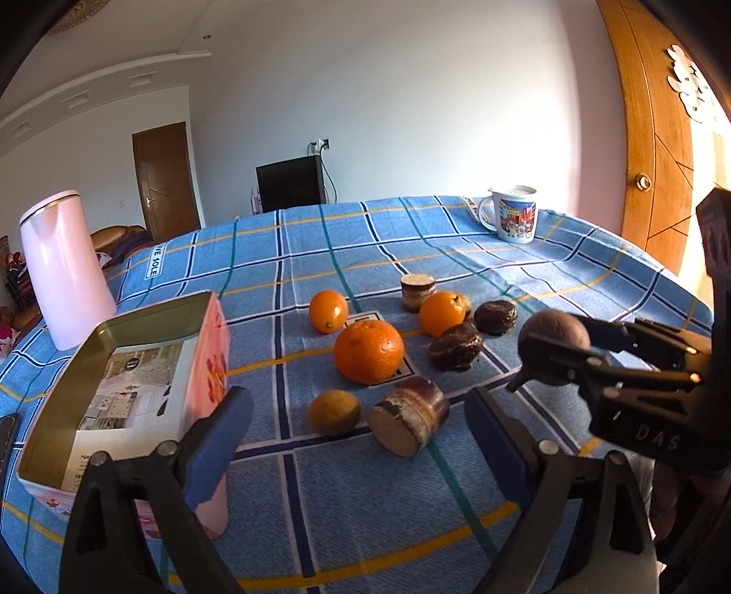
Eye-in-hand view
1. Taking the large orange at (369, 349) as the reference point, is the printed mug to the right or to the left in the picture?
Right.
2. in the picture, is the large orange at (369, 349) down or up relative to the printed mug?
Down.
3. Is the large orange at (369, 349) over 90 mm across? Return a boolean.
False
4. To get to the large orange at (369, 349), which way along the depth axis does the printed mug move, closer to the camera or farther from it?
Closer.
